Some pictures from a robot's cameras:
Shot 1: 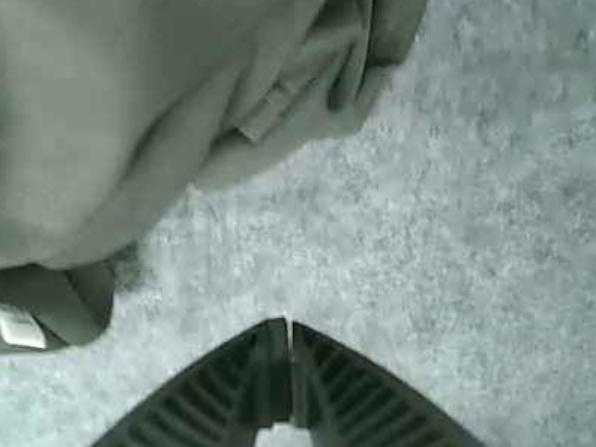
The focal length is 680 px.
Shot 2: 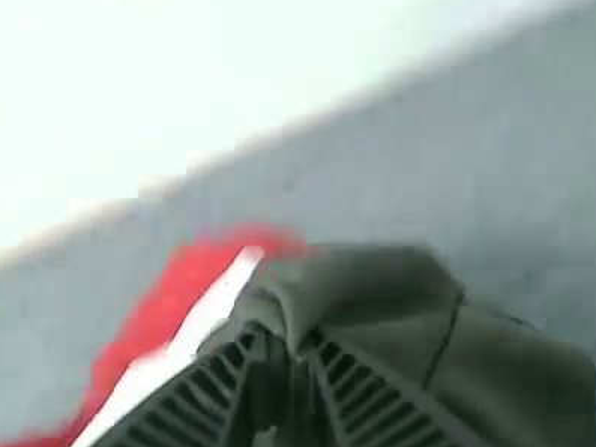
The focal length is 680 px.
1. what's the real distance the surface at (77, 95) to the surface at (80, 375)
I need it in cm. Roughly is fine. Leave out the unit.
19
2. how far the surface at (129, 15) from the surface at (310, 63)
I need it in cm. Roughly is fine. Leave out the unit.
13
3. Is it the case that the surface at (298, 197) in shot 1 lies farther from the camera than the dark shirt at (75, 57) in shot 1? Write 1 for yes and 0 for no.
1
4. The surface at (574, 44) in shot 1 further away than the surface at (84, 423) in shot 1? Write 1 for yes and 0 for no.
0
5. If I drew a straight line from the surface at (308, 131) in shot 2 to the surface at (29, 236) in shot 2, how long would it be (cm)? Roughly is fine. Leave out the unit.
24
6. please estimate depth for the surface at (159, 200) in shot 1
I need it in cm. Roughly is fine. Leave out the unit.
18
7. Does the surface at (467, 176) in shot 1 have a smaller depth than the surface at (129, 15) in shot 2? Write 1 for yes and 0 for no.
1
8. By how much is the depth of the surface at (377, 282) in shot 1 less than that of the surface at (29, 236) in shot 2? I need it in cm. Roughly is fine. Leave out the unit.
31
